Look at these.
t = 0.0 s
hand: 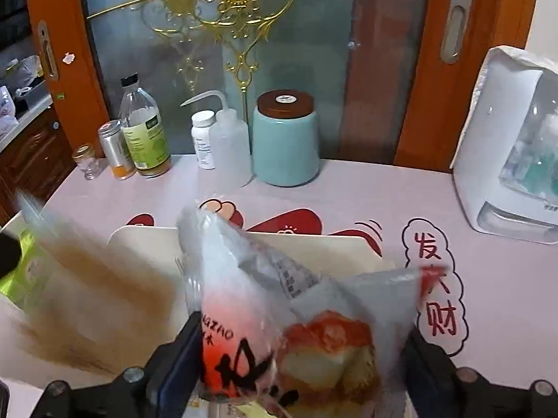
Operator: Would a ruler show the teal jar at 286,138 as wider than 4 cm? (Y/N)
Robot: Y.
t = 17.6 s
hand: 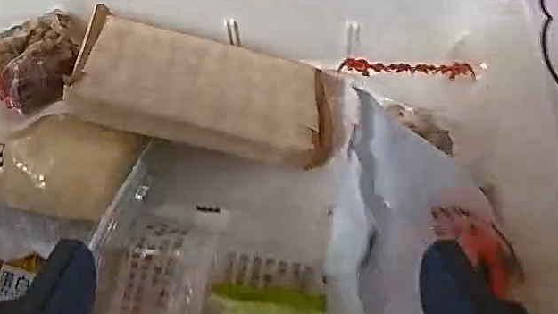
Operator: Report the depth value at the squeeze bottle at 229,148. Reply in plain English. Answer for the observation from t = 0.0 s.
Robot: The camera is 41.7 cm from the squeeze bottle at 229,148.
